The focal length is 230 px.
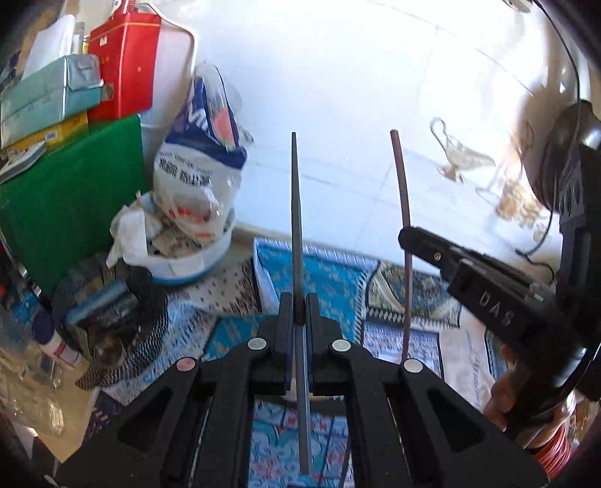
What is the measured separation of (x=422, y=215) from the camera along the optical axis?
1.112 ft

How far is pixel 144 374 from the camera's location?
21.8cm

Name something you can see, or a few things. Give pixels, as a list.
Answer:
- grey chopstick [297, 210]

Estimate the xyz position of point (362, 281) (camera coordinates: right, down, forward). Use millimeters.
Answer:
(119, 77, 430)

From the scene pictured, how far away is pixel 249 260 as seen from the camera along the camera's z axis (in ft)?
1.34

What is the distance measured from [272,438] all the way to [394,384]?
0.828 ft

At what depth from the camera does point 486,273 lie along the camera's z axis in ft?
0.27

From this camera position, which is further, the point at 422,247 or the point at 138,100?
the point at 138,100

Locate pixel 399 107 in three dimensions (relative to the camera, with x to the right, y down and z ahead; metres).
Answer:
(0.130, -0.178, 0.249)

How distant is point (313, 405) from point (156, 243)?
1.077ft

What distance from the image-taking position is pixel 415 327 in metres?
0.37

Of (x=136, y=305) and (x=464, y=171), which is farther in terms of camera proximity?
(x=464, y=171)

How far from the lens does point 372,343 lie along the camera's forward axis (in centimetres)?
34.0

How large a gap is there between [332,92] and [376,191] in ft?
0.53

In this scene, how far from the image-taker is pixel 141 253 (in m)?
0.24

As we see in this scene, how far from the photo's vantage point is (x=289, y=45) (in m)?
0.22

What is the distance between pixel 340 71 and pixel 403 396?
1.066 feet

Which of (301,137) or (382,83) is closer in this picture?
(382,83)
